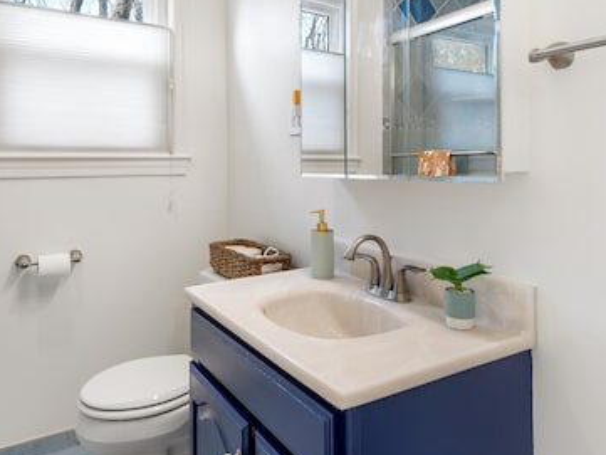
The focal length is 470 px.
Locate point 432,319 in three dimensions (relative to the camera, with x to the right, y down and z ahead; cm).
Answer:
(30, 21, 111)

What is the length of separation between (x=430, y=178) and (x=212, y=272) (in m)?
1.22

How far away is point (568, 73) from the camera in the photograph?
890 millimetres

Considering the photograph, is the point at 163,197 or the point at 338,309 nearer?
the point at 338,309

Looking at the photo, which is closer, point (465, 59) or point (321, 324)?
point (465, 59)

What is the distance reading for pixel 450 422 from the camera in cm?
88

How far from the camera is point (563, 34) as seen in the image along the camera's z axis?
897 mm

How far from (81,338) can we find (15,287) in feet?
1.10

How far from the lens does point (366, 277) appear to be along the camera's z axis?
56.9 inches

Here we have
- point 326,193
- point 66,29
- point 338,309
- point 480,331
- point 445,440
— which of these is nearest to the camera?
point 445,440

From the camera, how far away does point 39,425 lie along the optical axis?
6.67ft

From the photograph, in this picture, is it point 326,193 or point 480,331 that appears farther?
point 326,193

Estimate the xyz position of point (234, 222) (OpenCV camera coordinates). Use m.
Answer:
(-0.33, -0.03, 2.30)

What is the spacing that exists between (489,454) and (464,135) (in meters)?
0.66

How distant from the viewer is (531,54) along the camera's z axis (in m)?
0.91

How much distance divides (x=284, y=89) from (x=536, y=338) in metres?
1.25

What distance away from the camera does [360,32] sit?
1.36m

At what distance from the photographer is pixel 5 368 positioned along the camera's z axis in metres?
1.95

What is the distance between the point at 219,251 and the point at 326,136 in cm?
76

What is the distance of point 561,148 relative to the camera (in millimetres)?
912

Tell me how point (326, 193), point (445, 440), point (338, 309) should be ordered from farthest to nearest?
1. point (326, 193)
2. point (338, 309)
3. point (445, 440)

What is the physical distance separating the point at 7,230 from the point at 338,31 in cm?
149

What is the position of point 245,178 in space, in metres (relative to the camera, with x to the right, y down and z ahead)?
(-0.26, -0.23, 2.16)
